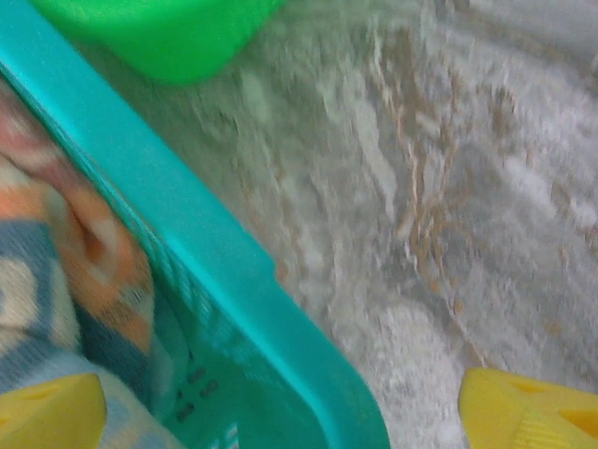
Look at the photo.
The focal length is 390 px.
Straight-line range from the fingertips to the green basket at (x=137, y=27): 0.135 m.
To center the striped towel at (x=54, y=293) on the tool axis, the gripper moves 0.070 m left and 0.006 m up.
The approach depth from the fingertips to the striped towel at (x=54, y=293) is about 0.033 m.
